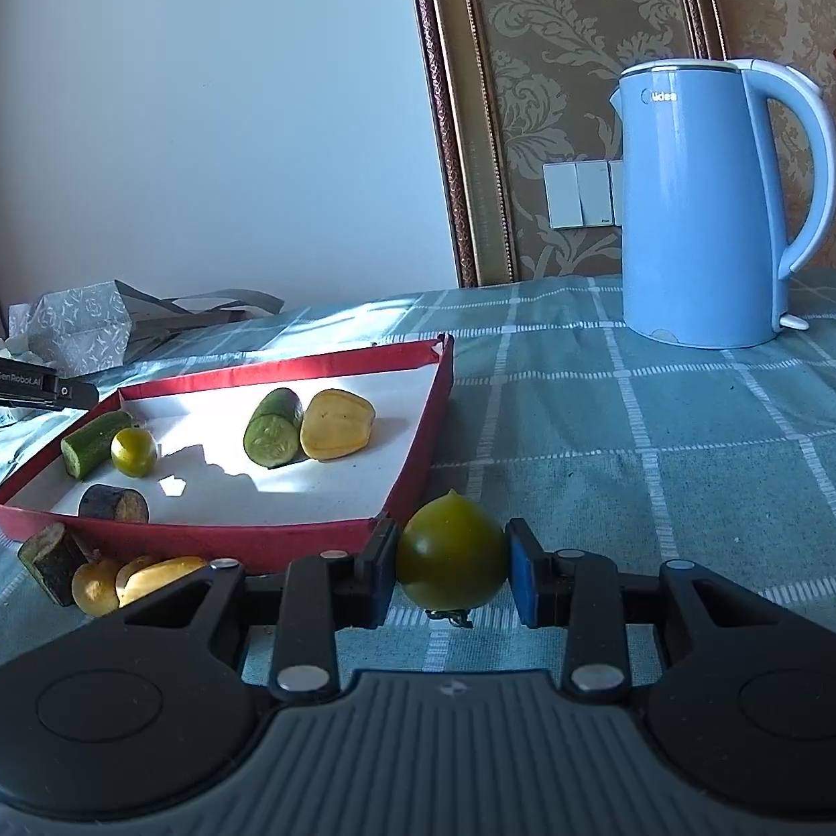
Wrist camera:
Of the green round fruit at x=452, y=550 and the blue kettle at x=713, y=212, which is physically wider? the blue kettle
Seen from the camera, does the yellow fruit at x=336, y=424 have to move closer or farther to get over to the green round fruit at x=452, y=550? closer
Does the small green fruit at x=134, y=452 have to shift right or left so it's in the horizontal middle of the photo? right
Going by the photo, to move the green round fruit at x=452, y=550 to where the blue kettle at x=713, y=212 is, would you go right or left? right
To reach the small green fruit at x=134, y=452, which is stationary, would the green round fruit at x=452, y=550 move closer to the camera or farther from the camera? farther
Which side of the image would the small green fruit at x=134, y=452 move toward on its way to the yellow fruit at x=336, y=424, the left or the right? right
